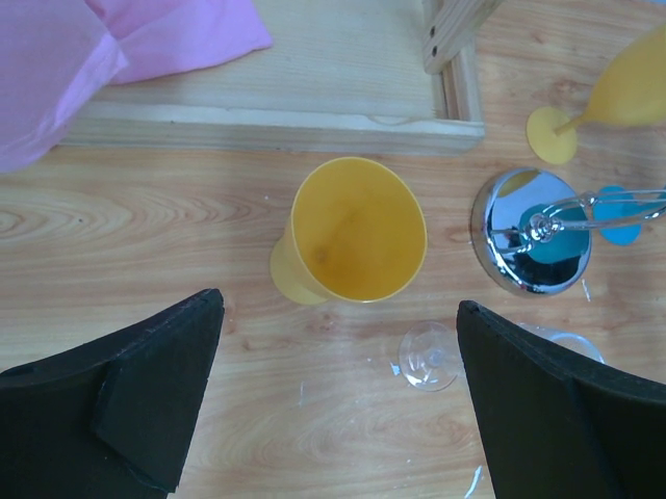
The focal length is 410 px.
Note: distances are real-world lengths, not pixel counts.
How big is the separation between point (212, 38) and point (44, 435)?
40.5cm

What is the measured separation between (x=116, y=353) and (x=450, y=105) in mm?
429

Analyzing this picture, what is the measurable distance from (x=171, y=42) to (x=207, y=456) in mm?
372

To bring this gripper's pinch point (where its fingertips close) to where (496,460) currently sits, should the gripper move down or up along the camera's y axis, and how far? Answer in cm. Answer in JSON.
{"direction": "down", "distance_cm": 3.8}

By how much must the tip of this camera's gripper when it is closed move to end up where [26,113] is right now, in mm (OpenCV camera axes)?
(-159, -90, 56)

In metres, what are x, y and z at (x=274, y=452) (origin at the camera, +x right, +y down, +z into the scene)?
(-0.057, 0.176, 0.356)

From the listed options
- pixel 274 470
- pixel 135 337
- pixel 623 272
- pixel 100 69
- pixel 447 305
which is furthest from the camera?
pixel 623 272

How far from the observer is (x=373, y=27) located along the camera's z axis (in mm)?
443

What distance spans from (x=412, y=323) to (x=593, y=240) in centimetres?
25.8

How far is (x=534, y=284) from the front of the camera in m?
0.43

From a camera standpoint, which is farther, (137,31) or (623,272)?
(623,272)

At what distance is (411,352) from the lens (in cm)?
40.1

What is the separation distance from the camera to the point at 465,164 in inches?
17.86

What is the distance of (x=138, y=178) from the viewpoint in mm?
363

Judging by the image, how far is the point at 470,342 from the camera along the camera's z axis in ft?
0.43

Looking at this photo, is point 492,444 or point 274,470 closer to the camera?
point 492,444

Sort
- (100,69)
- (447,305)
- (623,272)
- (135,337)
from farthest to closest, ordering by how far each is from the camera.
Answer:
(623,272) → (447,305) → (100,69) → (135,337)

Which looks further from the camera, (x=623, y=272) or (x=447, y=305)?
(x=623, y=272)

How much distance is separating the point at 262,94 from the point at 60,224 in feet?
0.71

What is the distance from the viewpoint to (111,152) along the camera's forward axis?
1.184 feet

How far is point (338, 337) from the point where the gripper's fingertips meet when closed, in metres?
0.24

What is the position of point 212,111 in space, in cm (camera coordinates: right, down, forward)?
(-10.5, -11.8, 33.6)

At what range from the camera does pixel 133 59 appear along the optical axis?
1.180 feet

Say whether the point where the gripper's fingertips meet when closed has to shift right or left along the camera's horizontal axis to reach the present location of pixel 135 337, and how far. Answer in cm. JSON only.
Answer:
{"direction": "left", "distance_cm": 4.8}

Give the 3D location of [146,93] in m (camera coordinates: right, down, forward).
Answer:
(-0.179, -0.148, 0.372)

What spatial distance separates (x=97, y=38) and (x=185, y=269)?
0.19m

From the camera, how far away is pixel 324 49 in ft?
1.39
